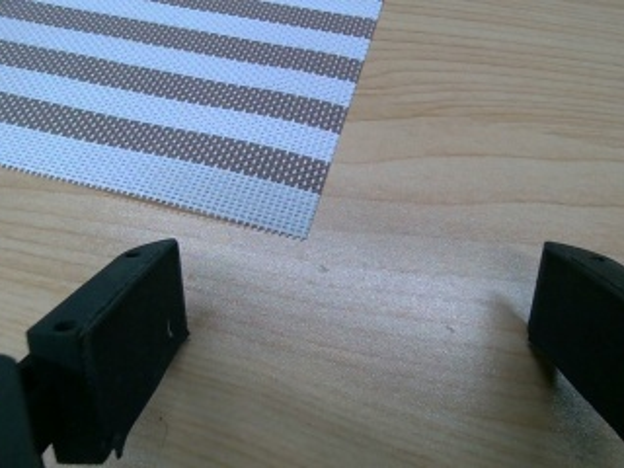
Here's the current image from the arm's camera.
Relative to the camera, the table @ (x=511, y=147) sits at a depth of 12.6 cm.
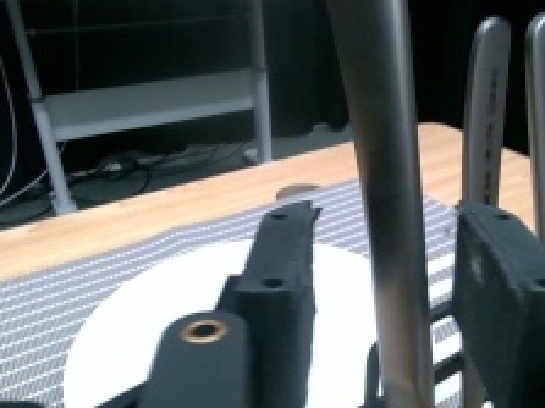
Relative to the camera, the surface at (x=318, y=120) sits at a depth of 243.9 cm.
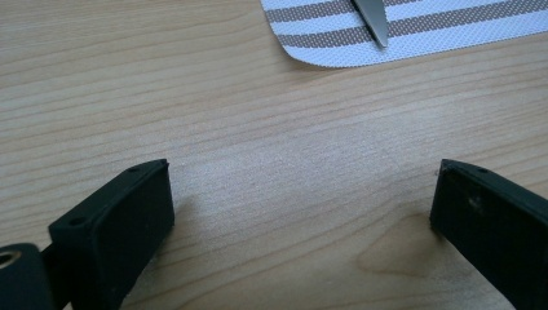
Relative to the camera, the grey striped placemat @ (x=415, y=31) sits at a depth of 14.1 cm.
